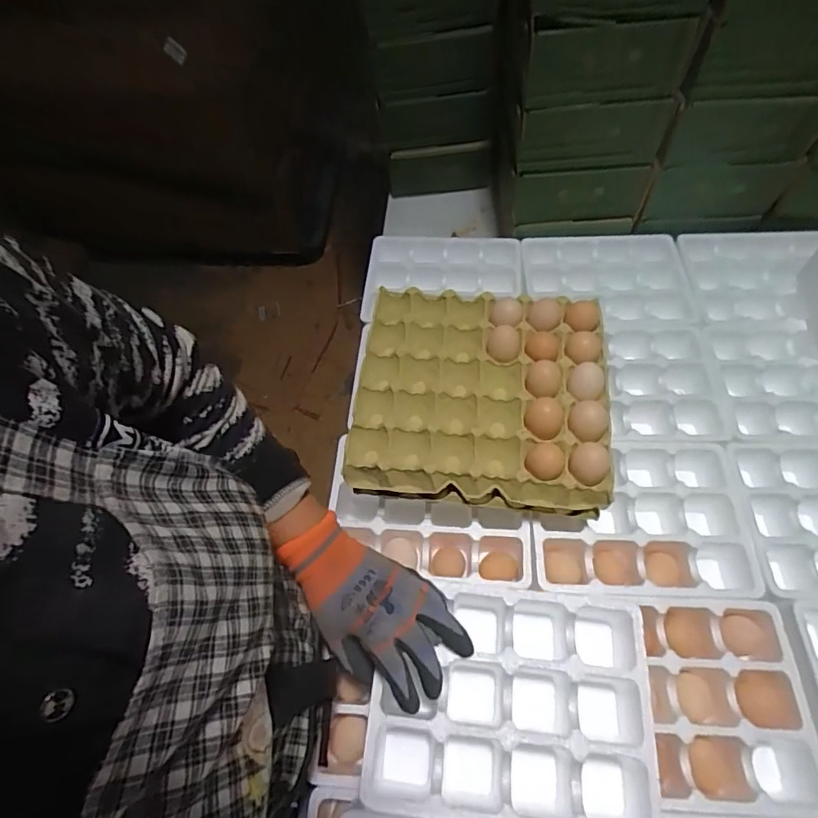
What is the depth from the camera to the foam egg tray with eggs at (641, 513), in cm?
60.7
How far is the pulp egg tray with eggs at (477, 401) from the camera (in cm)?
61.2
